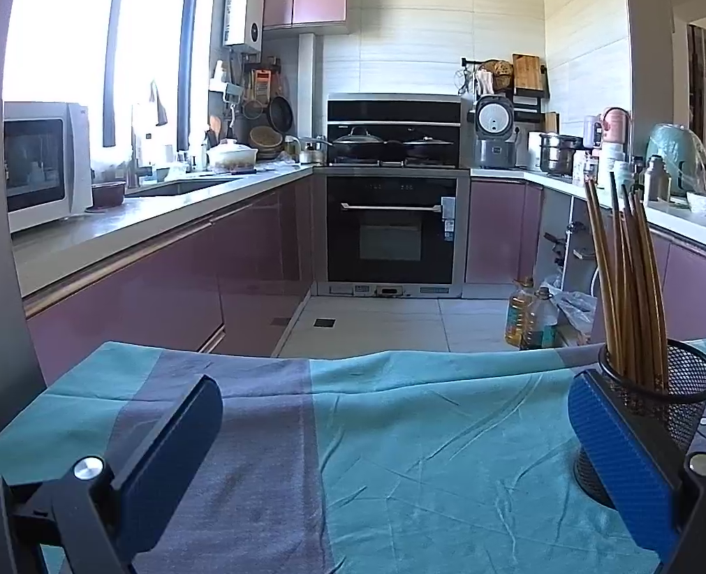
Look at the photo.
<question>Estimate the camera's range to the spot at pixel (494, 281).</question>
<answer>8.2 ft</answer>
<question>Can you estimate how far the spot at pixel (697, 128) is from the spot at pixel (559, 547)?</question>
<answer>12.6 ft</answer>
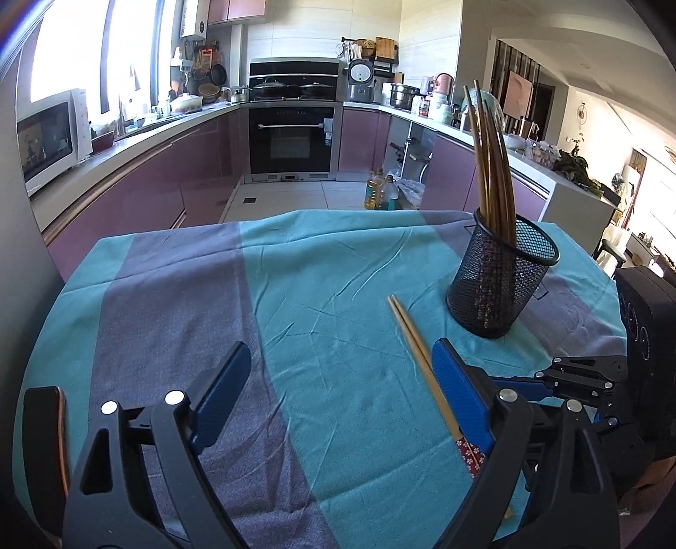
<question>Estimate the camera's range to the spot at pixel (482, 294).</question>
<answer>0.6 ft</answer>
<question>Can you estimate how far the spot at pixel (266, 490) is from the spot at pixel (262, 176)?</question>
<answer>8.1 ft</answer>
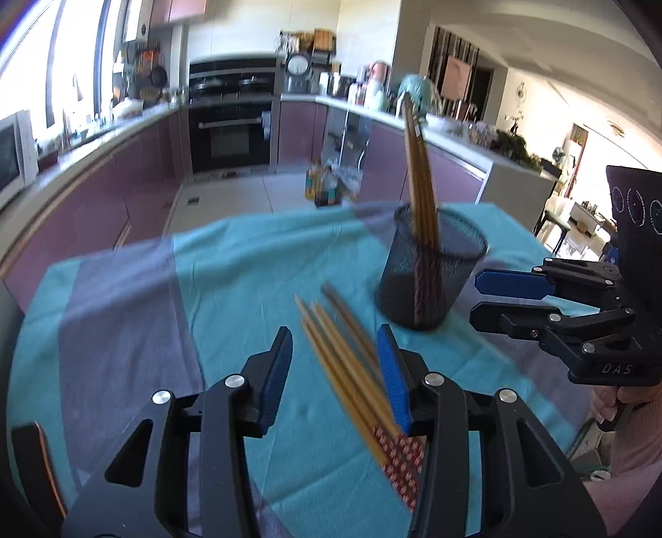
<question>Estimate the camera's range to the spot at pixel (402, 246).</question>
<answer>0.7 ft</answer>
<question>Can you estimate how far the spot at pixel (402, 246) is from the spot at pixel (316, 460)?</question>
<answer>0.6 ft</answer>
